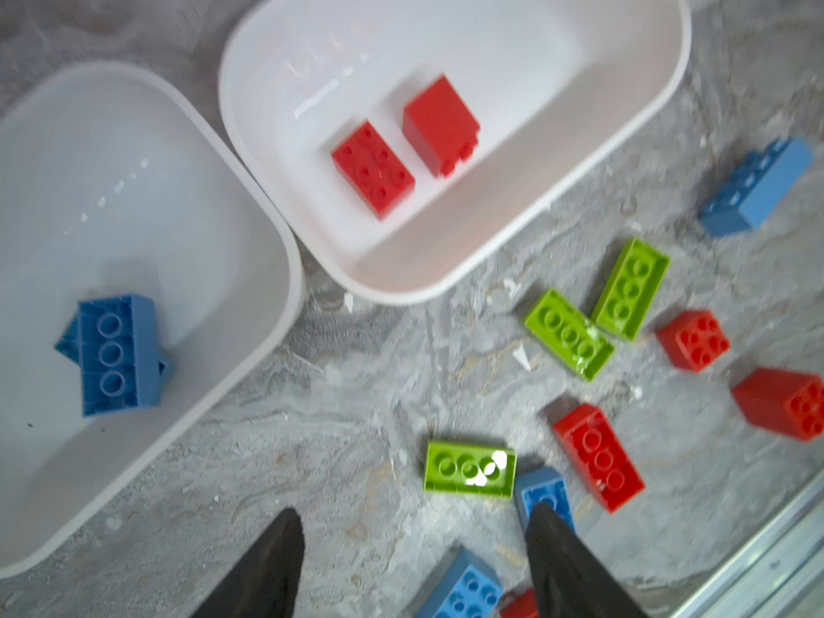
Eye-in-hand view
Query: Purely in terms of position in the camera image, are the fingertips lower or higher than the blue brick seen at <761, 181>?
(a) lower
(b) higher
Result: a
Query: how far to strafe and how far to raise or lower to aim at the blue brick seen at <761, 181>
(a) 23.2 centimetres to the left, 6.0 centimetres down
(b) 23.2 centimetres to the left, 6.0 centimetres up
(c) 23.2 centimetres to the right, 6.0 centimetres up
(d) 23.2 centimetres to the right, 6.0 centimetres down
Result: c
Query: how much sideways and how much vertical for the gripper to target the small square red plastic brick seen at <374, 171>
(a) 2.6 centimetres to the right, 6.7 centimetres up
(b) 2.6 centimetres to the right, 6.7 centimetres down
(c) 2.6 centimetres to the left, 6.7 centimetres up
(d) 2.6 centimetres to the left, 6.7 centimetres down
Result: c
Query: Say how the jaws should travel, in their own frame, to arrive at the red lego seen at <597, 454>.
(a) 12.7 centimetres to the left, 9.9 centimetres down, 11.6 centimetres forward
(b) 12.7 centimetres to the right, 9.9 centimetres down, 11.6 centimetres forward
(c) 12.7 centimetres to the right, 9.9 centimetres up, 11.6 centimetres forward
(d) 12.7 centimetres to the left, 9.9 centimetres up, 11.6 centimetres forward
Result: b
